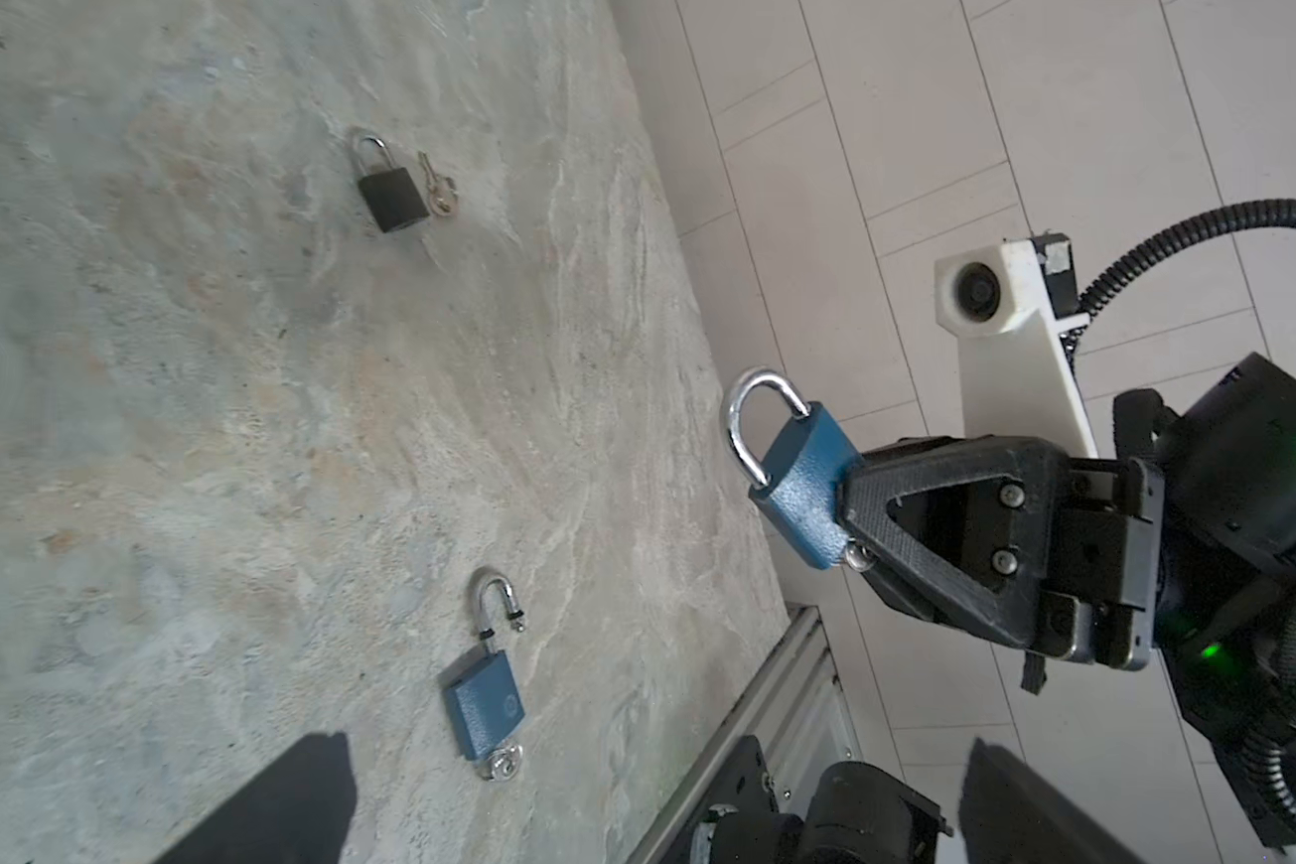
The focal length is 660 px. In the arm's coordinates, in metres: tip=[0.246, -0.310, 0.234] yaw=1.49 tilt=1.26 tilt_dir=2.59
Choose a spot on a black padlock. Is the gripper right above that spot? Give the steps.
Black padlock: at (390, 192)
Where the gripper would land: (50, 806)
Offset right in the image: about 0.044 m
Offset up in the image: about 0.273 m
Image right, in the arm's axes = (cos(yaw), sin(yaw)) = (cos(1.49), sin(1.49)) = (0.081, 0.997)
Image up, in the arm's axes = (-sin(yaw), cos(yaw)) = (-0.997, 0.081)
Move = offset right * image right + offset up * image up = 0.044 * (0.081, 0.997) + 0.273 * (-0.997, 0.081) = (-0.269, 0.066) m
Goal = tip + move = (0.246, -0.310) + (-0.269, 0.066) = (-0.023, -0.244) m
Length of the move = sqrt((-0.269)^2 + 0.066^2) = 0.277 m
Lined up (within 0.02 m)? 0.277 >= 0.02, so no
